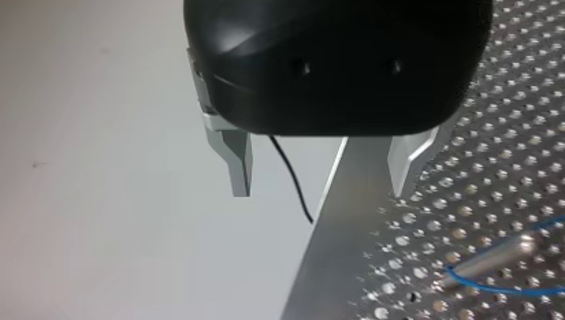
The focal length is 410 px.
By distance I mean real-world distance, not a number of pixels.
As the crow flies, the point at x=545, y=34 to the point at x=77, y=160 is 105 cm.
As the crow flies, the point at x=515, y=71 to the point at x=539, y=142 is 7 cm.
As the crow flies, the point at x=484, y=90 to the point at x=472, y=174 is 8 cm.
From the lens, the point at x=484, y=90 is about 38 cm away.
